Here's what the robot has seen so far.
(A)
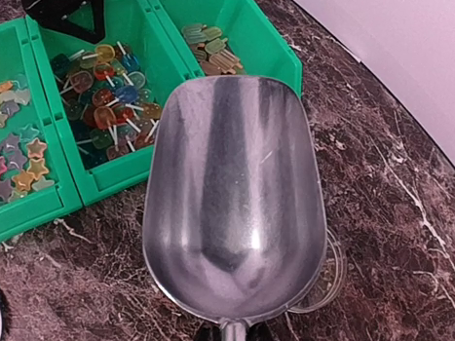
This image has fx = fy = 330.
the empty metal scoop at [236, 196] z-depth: 108 mm
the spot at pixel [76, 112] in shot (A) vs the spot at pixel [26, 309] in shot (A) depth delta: 71 mm
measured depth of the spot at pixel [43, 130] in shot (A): 227 mm
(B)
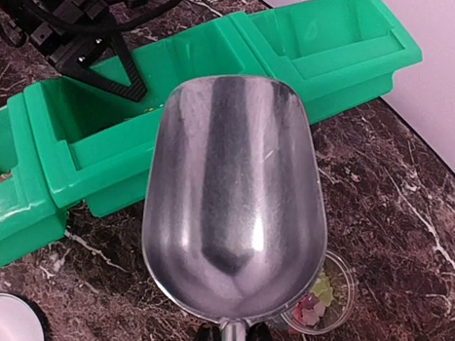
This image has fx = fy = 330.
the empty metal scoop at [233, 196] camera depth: 97 mm
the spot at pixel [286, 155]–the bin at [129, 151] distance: 76 mm
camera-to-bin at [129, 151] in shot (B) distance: 146 mm
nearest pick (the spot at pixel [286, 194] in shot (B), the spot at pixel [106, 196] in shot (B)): the spot at pixel [286, 194] in shot (B)
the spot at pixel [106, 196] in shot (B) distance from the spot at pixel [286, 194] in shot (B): 103 mm
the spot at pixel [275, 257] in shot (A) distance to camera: 100 mm
